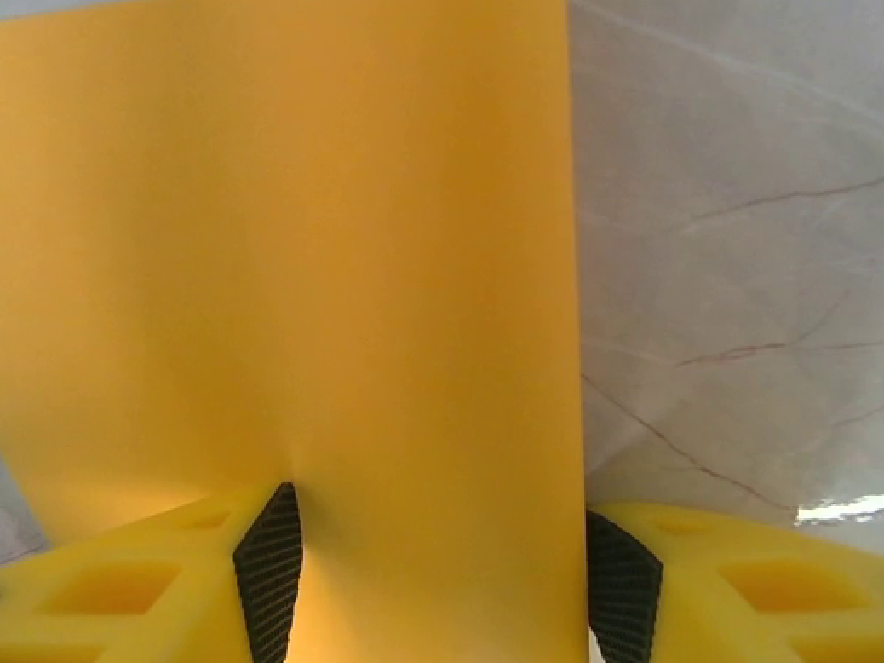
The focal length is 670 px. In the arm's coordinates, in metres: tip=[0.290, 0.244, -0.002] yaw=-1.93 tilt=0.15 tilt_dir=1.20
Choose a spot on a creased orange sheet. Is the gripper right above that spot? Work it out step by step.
Creased orange sheet: at (237, 234)
Spot straight below the gripper: (447, 515)
Error right in the image ≈ -0.022 m
Error up in the image ≈ 0.043 m
Image right, in the arm's axes = (cos(yaw), sin(yaw)) = (cos(-1.93), sin(-1.93)) = (-0.352, -0.936)
Image up, in the arm's axes = (-sin(yaw), cos(yaw)) = (0.936, -0.352)
Move = error right · image right + error up · image up = -0.022 · (-0.352, -0.936) + 0.043 · (0.936, -0.352) = (0.048, 0.005) m
Target = tip + move = (0.290, 0.244) + (0.048, 0.005) = (0.338, 0.249) m
Length of the move = √(0.048² + 0.005²) = 0.048 m
Lined up (within 0.02 m)? 0.048 ≥ 0.02, so no
